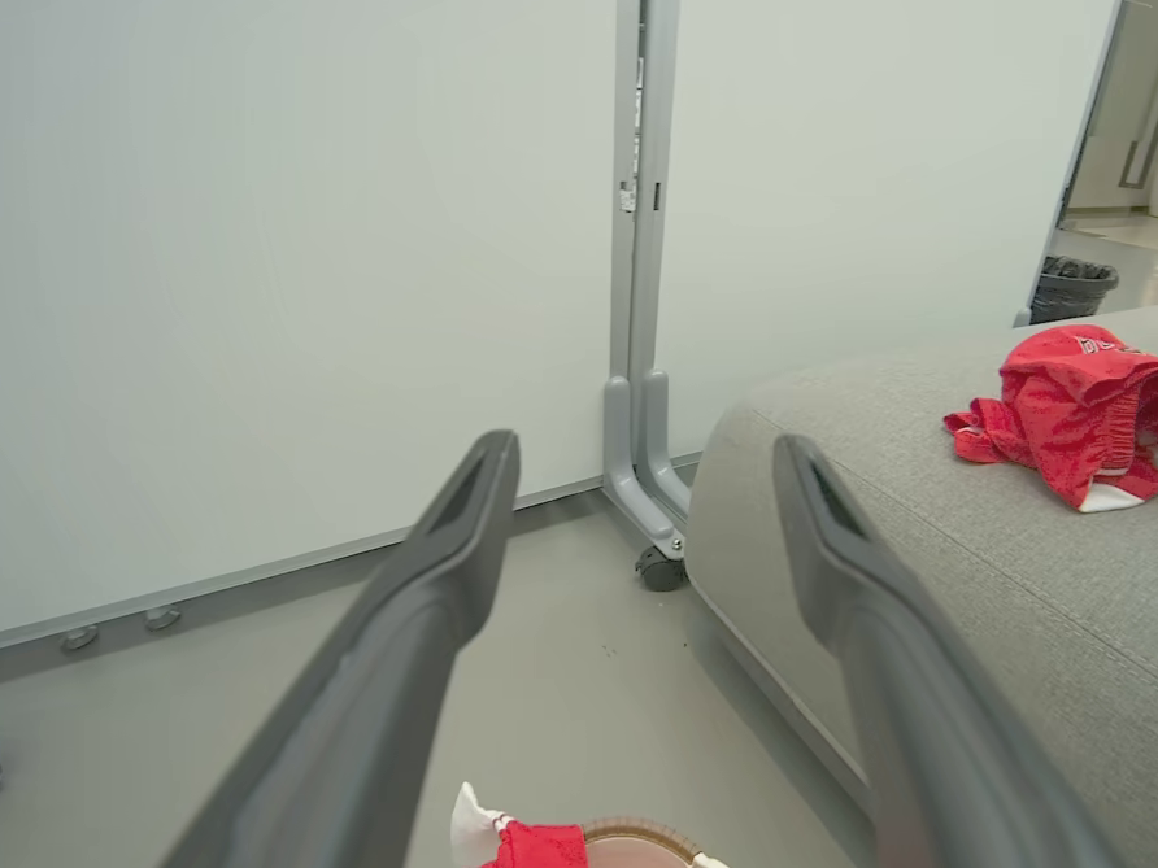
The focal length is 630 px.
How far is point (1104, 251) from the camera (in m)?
3.22
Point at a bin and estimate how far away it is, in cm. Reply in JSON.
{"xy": [1075, 286], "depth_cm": 129.9}
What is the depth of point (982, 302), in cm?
126.1
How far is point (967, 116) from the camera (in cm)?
102.7
